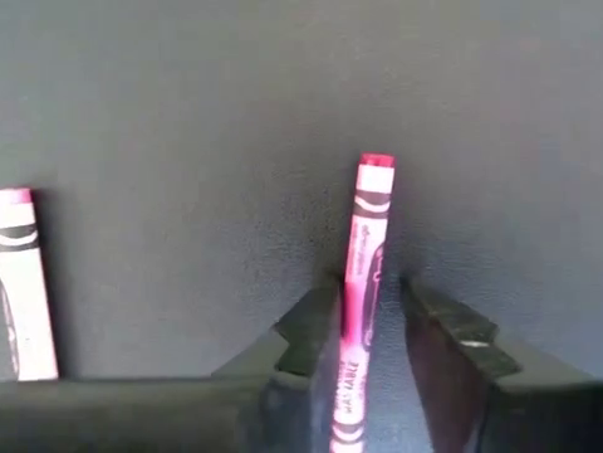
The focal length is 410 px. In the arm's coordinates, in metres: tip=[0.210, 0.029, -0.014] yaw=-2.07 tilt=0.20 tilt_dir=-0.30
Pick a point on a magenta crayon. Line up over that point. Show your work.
Magenta crayon: pixel (364, 283)
Going straight down, the gripper lands at: (378, 296)
Error right in the picture ≈ -0.004 m
Error up in the picture ≈ 0.009 m
Picture right, in the arm's axes = (cos(yaw), sin(yaw)) = (cos(-2.07), sin(-2.07)) = (-0.479, -0.878)
Picture up, in the arm's axes = (-sin(yaw), cos(yaw)) = (0.878, -0.479)
Move = error right · picture right + error up · picture up = -0.004 · (-0.479, -0.878) + 0.009 · (0.878, -0.479) = (0.010, -0.001) m
Goal = tip + move = (0.210, 0.029) + (0.010, -0.001) = (0.220, 0.028) m
Length of the move = √(0.010² + (-0.001)²) = 0.010 m
Lined up before the move (within 0.02 m)? 0.010 < 0.02, so yes
